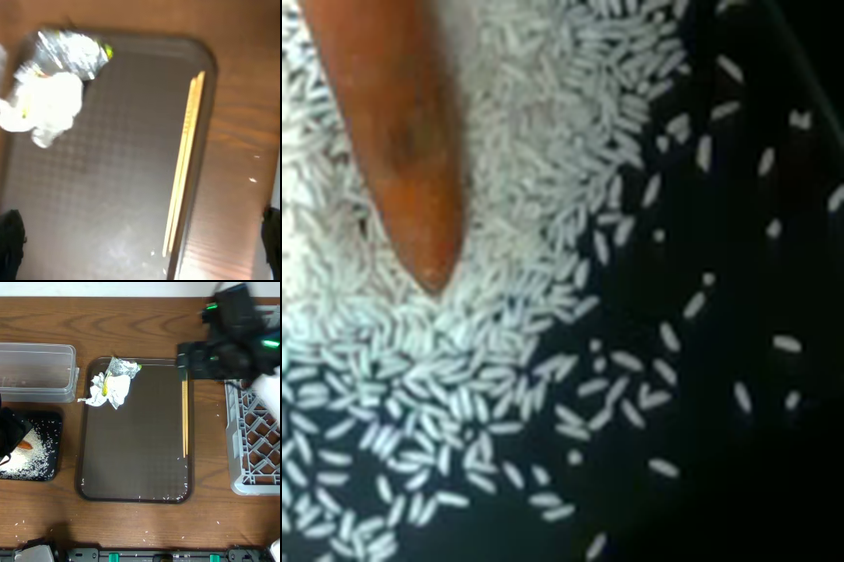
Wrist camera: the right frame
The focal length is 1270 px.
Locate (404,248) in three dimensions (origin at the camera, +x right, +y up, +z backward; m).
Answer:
(-0.030, 0.006, -0.236)

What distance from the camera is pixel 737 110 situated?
0.859 feet

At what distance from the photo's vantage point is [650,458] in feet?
0.874

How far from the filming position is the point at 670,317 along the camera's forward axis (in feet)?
0.864

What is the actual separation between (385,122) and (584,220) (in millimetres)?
49

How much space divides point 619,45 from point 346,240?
65 mm

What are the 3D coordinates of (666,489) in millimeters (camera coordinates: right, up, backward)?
(20, -43, -268)

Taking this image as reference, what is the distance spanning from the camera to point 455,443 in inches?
10.04

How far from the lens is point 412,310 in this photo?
0.249 meters

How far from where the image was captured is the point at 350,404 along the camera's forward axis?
9.77 inches

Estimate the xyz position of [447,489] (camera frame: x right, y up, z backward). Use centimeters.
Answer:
(-2.4, -4.2, -25.6)

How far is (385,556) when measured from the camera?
254mm

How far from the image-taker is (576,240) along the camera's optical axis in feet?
0.840

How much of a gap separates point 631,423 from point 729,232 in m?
0.043

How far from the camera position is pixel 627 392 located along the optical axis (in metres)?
0.263

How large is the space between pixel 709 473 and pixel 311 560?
8.3 cm
